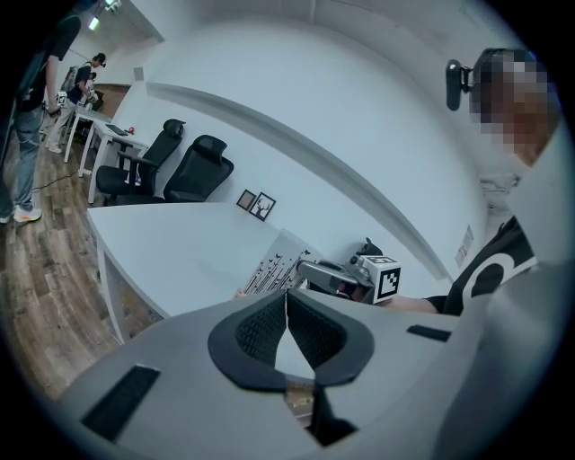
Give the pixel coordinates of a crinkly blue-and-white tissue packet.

can't see any crinkly blue-and-white tissue packet

Where in the image do you see a card, and how far from the camera (in cm)?

column 269, row 265, 23 cm

